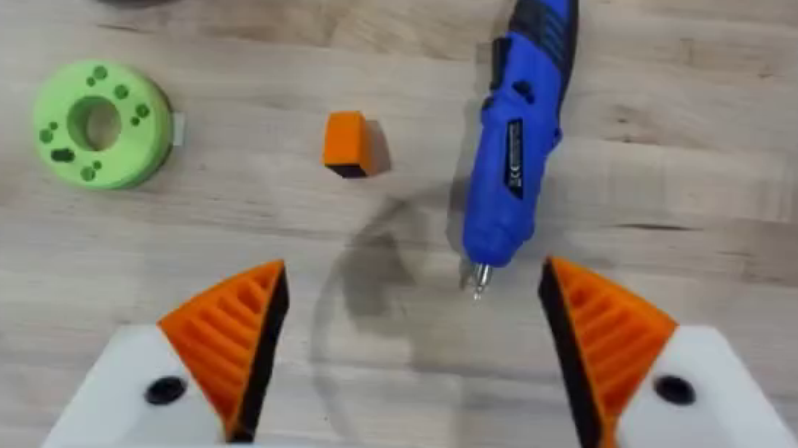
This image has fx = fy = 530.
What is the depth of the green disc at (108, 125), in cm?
34.9
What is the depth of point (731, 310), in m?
0.39
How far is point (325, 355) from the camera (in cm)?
38.9
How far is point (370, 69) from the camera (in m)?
0.38
